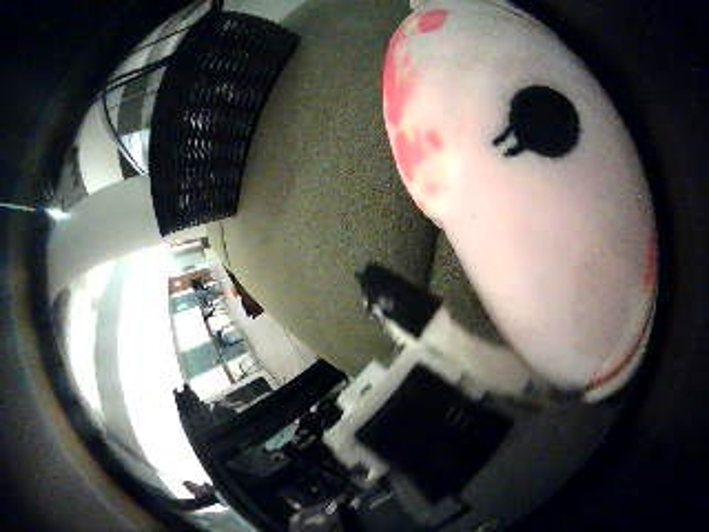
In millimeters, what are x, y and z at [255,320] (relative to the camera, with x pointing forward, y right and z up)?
(2127, -1365, -837)

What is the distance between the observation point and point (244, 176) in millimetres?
213

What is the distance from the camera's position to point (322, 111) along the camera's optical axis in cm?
11.0

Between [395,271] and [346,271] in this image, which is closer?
[395,271]

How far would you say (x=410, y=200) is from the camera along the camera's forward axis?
93 millimetres

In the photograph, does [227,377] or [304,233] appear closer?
[304,233]

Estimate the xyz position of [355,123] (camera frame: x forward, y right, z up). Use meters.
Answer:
(0.098, 0.003, 0.100)

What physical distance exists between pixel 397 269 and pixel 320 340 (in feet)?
0.50

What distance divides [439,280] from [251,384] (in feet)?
13.38

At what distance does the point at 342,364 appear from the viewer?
7.57 inches

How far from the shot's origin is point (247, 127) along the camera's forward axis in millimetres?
154

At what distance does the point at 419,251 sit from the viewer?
0.325 ft

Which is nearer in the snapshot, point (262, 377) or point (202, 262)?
point (262, 377)

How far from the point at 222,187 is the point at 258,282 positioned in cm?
18.2

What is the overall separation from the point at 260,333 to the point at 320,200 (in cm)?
270.3

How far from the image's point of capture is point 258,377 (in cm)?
271.2

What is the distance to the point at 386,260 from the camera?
4.50 inches

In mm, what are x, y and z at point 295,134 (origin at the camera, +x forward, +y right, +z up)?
(133, -54, 125)

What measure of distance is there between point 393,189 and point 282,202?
0.416 feet

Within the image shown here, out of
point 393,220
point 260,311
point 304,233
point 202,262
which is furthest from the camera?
point 202,262

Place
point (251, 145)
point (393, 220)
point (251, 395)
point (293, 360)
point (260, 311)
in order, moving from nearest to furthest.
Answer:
point (393, 220)
point (251, 145)
point (260, 311)
point (293, 360)
point (251, 395)

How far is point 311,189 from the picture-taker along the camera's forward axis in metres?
0.14

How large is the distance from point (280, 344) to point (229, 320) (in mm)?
4664
